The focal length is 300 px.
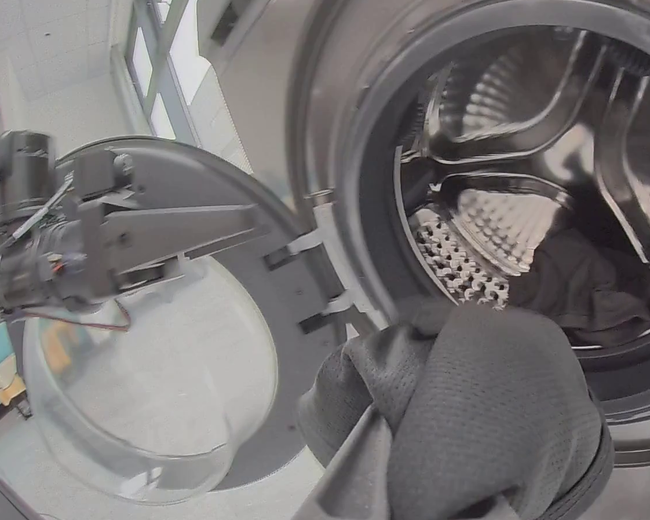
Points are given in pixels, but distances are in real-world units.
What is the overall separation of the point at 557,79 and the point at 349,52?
308 millimetres

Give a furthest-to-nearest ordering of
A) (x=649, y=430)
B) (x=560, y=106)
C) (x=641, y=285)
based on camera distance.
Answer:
(x=560, y=106) > (x=641, y=285) > (x=649, y=430)

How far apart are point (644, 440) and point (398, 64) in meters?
0.354

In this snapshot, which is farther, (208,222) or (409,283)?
(409,283)

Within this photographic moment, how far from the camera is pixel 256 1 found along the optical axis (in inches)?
8.64

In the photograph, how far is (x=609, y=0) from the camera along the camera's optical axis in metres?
0.064

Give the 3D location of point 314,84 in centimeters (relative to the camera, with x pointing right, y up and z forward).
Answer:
(-1.4, 14.4, 22.8)

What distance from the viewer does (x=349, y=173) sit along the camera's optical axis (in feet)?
0.810

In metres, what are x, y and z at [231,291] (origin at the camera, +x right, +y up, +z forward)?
(-0.094, -0.032, 0.305)

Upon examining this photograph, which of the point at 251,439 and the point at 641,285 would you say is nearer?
the point at 641,285

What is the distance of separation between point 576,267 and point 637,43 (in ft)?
0.805

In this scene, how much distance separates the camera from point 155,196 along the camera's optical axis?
27.5cm

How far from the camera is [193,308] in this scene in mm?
285

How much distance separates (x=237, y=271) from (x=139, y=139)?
168 mm

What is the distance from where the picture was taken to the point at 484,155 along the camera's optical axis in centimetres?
41.8

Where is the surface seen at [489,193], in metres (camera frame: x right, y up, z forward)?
(0.272, 0.113, 0.444)

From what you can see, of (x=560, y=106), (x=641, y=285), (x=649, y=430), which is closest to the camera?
(x=649, y=430)

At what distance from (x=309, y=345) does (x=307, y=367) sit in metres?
0.029

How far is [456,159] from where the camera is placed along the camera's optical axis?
1.531 ft

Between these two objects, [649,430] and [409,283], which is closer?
[649,430]

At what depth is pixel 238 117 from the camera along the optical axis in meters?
0.336

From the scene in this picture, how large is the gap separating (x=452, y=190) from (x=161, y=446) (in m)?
0.593

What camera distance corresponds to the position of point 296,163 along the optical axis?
30.0cm
